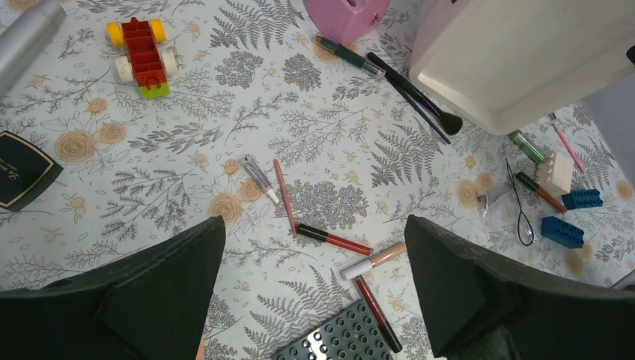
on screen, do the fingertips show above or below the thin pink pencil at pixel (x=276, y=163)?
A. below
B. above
A.
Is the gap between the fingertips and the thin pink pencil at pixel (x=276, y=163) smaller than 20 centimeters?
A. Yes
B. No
B.
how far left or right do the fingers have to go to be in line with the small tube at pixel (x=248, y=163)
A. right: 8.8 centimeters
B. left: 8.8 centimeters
B.
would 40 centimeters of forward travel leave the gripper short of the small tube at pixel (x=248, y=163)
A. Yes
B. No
B.
